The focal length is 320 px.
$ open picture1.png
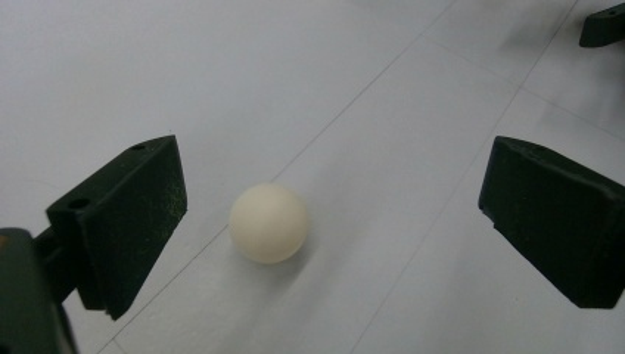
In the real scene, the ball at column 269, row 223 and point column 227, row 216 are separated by 45 millimetres, point to point.
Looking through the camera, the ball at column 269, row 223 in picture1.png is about 148 millimetres away.
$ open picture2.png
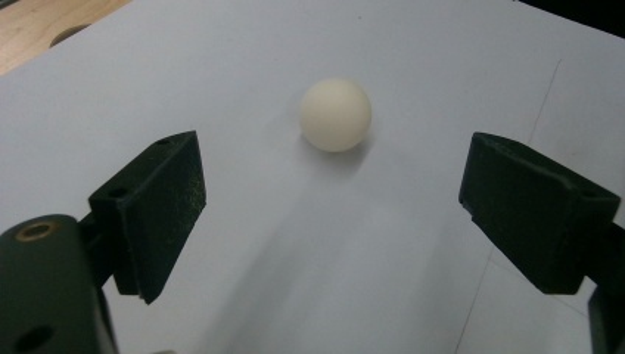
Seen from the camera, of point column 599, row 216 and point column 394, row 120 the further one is point column 394, row 120.
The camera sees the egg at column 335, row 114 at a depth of 158 millimetres.
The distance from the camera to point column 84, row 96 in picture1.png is 219 millimetres.
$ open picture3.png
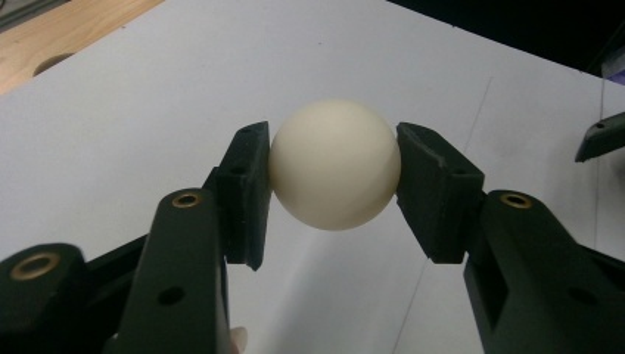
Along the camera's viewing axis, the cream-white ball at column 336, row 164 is 82 millimetres out.
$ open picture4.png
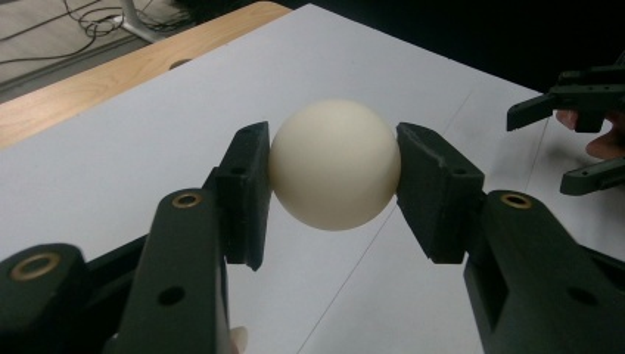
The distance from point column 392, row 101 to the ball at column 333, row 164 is 311 millimetres.
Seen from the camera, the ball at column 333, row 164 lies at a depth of 97 millimetres.
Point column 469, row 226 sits 81 millimetres from the camera.
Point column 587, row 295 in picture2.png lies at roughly 157 millimetres from the camera.
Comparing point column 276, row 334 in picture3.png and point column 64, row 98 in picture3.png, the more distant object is point column 64, row 98 in picture3.png.
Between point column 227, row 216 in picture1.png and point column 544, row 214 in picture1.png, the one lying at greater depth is point column 227, row 216 in picture1.png.
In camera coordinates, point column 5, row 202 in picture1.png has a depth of 177 millimetres.
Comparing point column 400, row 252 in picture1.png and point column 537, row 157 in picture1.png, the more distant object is point column 400, row 252 in picture1.png.
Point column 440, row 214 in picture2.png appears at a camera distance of 173 millimetres.
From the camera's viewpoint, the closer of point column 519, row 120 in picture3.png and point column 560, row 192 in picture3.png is point column 560, row 192 in picture3.png.
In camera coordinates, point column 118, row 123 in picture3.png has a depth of 217 millimetres.
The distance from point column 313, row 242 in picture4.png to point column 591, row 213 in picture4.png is 264 millimetres.
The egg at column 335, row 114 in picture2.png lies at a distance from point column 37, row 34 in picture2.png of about 263 millimetres.
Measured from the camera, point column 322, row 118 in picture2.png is 161 millimetres away.
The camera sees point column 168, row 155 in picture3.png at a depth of 207 millimetres.
